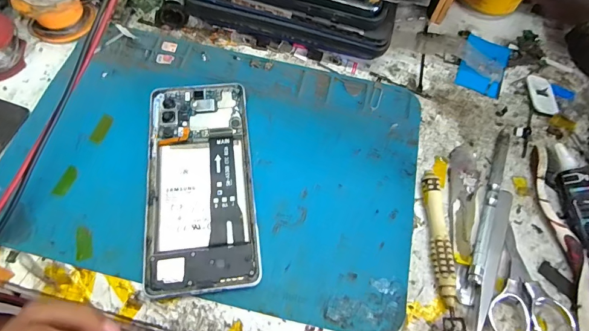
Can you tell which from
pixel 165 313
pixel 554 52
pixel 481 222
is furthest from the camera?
pixel 554 52

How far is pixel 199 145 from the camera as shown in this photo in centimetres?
26.7

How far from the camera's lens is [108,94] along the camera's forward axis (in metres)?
0.291

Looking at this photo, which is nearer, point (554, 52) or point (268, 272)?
point (268, 272)

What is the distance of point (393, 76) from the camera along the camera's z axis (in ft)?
1.040

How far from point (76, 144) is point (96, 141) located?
0.015 metres

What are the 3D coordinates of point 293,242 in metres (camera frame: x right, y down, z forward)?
(0.000, 0.053, 0.250)

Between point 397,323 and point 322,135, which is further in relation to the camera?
point 322,135

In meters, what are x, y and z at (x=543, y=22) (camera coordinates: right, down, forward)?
(0.246, -0.142, 0.355)

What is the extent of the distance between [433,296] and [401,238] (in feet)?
0.139

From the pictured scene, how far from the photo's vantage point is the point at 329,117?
296mm

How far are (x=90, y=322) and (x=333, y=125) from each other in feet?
0.678

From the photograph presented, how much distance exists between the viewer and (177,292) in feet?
0.733

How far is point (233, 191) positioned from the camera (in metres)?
0.252

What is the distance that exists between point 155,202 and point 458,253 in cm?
21.1

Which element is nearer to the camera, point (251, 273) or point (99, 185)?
point (251, 273)

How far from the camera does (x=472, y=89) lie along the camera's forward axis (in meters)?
0.316

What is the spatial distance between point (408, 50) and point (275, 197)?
7.41 inches

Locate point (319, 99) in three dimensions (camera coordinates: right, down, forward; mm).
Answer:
(21, -55, 302)

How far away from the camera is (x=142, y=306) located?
22.7cm

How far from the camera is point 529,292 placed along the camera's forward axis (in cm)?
23.4

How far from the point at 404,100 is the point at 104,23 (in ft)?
0.766

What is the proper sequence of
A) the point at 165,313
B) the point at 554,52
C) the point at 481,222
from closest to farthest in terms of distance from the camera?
1. the point at 165,313
2. the point at 481,222
3. the point at 554,52
